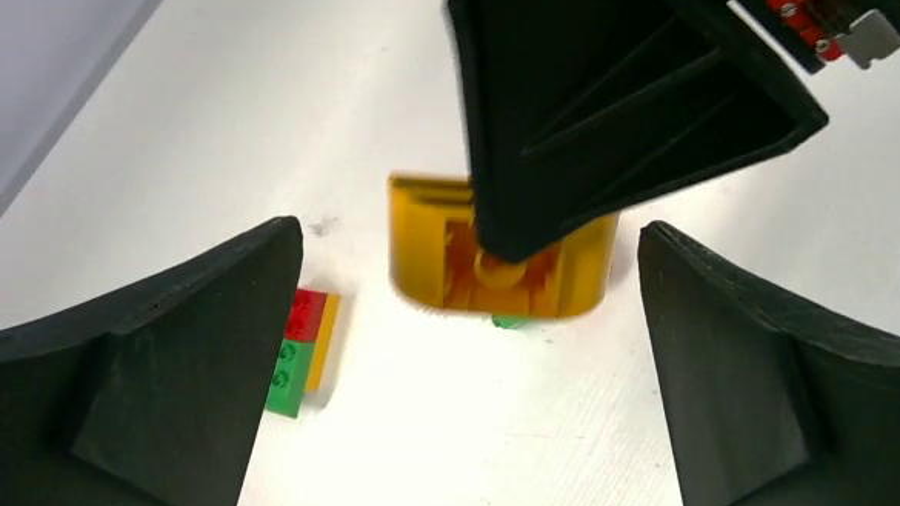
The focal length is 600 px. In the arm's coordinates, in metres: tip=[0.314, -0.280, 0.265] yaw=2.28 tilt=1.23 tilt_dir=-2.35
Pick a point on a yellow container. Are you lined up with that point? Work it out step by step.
Yellow container: pixel (442, 269)
Where the gripper would land if lowered straight down: (464, 232)
Gap right in the image ≈ -0.005 m
Gap up in the image ≈ -0.009 m
Image right, in the arm's axes = (cos(yaw), sin(yaw)) = (cos(2.28), sin(2.28)) = (-0.651, 0.759)
Image up, in the arm's axes = (-sin(yaw), cos(yaw)) = (-0.759, -0.651)
Move = gap right × image right + gap up × image up = -0.005 × (-0.651, 0.759) + (-0.009) × (-0.759, -0.651) = (0.010, 0.002) m
Target = tip + move = (0.314, -0.280) + (0.010, 0.002) = (0.324, -0.278) m
Length of the move = √(0.010² + 0.002²) = 0.010 m
Lined up (within 0.02 m)? 0.010 < 0.02, so yes
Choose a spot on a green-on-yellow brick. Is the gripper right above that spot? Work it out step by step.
Green-on-yellow brick: pixel (293, 366)
Where the gripper would land if lowered straight down: (464, 232)
Gap right in the image ≈ -0.161 m
Gap up in the image ≈ -0.031 m
Image right, in the arm's axes = (cos(yaw), sin(yaw)) = (cos(2.28), sin(2.28)) = (-0.651, 0.759)
Image up, in the arm's axes = (-sin(yaw), cos(yaw)) = (-0.759, -0.651)
Move = gap right × image right + gap up × image up = -0.161 × (-0.651, 0.759) + (-0.031) × (-0.759, -0.651) = (0.128, -0.102) m
Target = tip + move = (0.314, -0.280) + (0.128, -0.102) = (0.442, -0.382) m
Length of the move = √(0.128² + (-0.102)²) = 0.164 m
Lined up (within 0.02 m)? 0.164 ≥ 0.02, so no
